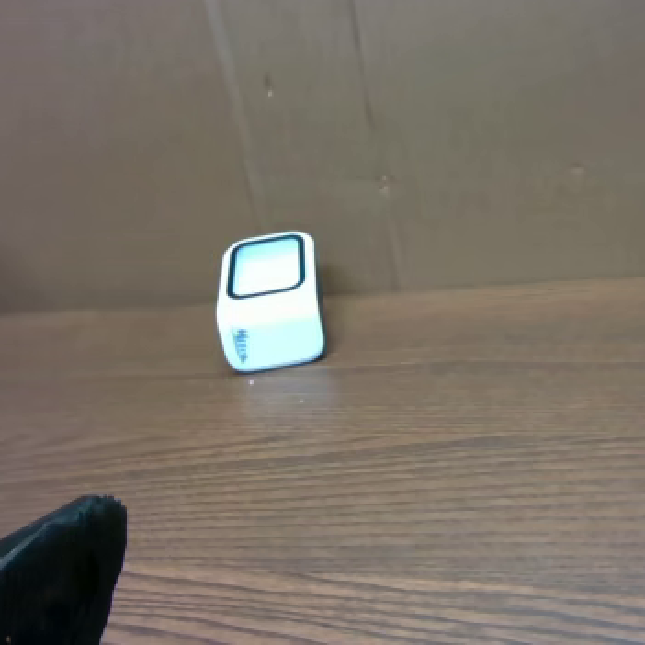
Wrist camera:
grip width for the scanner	89 mm
